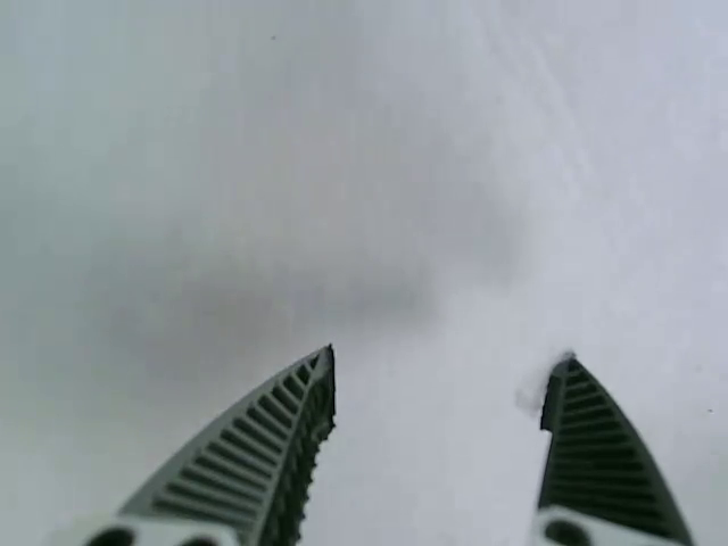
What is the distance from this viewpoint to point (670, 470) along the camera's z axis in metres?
0.148

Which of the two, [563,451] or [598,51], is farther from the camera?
[598,51]

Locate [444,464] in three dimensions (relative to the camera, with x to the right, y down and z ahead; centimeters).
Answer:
(2.3, 5.5, 14.7)

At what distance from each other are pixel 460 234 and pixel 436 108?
0.118 ft

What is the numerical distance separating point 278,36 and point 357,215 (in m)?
0.054

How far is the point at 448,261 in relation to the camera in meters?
0.146

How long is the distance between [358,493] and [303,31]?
5.16 inches

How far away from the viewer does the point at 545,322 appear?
0.147m

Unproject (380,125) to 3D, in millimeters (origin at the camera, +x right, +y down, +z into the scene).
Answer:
(5, -41, 144)

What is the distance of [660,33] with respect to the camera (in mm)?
143

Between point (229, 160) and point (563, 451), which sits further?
point (229, 160)

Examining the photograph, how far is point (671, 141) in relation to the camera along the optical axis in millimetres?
145

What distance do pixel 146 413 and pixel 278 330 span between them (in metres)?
0.044

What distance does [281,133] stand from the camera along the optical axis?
14.4cm

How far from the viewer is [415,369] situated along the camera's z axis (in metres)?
0.147

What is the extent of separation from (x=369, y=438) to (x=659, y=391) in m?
0.083

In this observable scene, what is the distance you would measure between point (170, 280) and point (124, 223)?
0.79 inches

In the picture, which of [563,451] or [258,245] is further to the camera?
[258,245]

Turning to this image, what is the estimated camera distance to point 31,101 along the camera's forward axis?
142mm

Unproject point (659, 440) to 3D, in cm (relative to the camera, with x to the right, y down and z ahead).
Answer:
(8.4, 4.8, 14.7)

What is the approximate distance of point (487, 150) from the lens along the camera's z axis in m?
0.144
